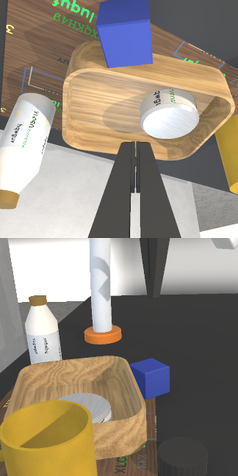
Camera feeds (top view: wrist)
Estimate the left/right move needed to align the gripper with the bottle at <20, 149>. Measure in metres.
0.139 metres to the left
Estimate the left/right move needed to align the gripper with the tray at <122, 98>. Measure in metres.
0.021 metres to the left
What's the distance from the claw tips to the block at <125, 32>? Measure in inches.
4.3 inches
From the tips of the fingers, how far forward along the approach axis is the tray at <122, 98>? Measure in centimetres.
15.7 centimetres
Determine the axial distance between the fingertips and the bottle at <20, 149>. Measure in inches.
2.6 inches
